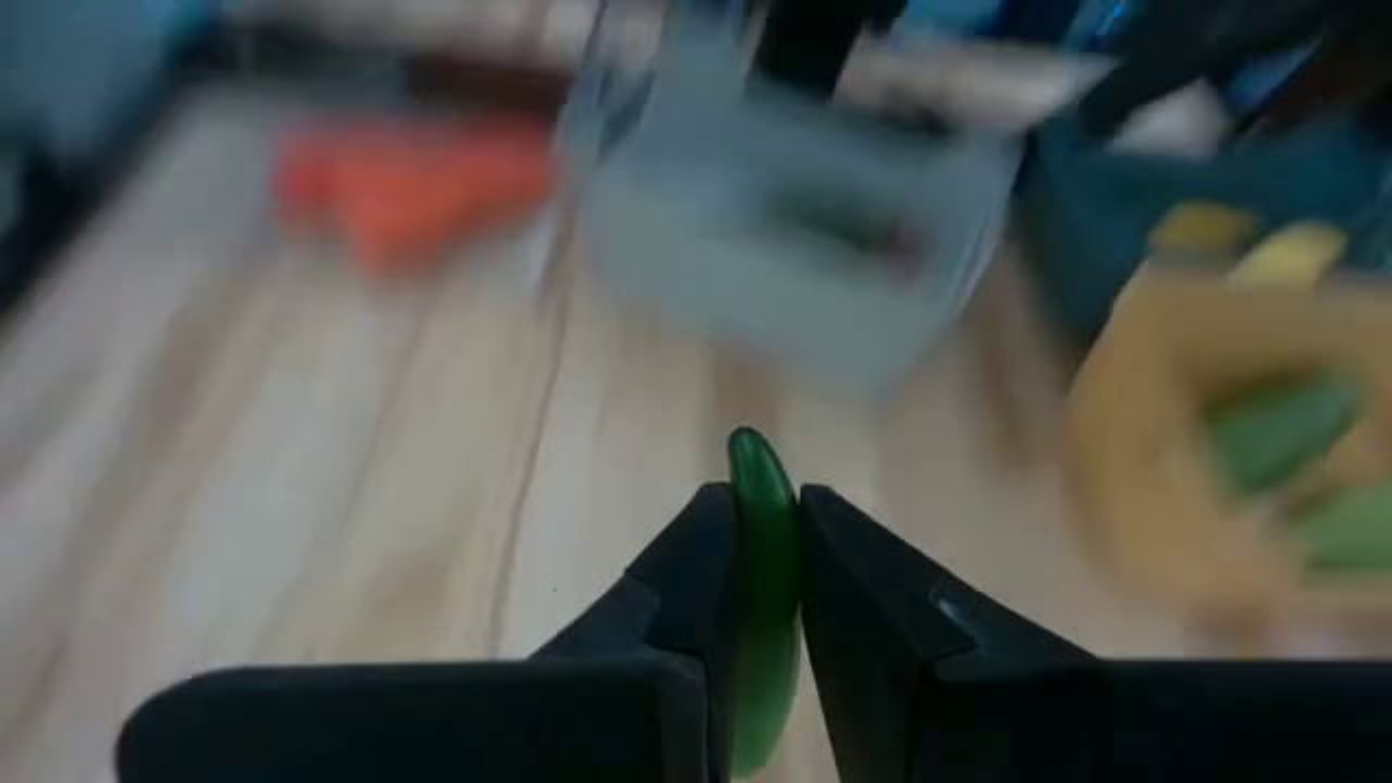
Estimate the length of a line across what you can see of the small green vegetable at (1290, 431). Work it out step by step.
Actual size ≈ 4.2 cm
Opposite edges: (1268, 386), (1307, 464)
Apparent size = √((1307 − 1268)² + (464 − 386)²) = 87 px
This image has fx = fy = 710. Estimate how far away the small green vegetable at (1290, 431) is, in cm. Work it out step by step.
Depth = focal length × actual size / apparent size = 710 × 4.2 / 87 = 34.3 cm
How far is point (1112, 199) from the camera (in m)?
0.449
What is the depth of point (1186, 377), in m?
0.373
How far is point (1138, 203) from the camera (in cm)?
45.1
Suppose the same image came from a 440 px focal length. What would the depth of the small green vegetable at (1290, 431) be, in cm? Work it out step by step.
Depth = focal length × actual size / apparent size = 440 × 4.2 / 87 = 21.2 cm
